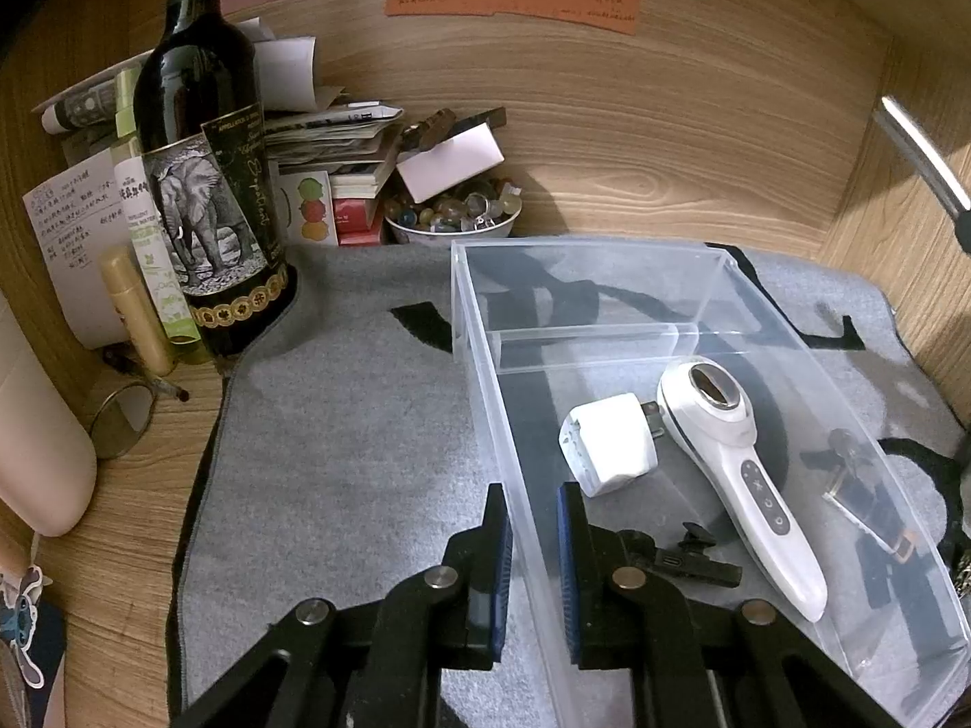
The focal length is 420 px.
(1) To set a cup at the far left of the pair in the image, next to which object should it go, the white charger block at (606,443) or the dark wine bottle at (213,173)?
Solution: the dark wine bottle
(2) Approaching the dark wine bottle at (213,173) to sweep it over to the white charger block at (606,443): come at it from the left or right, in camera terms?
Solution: left
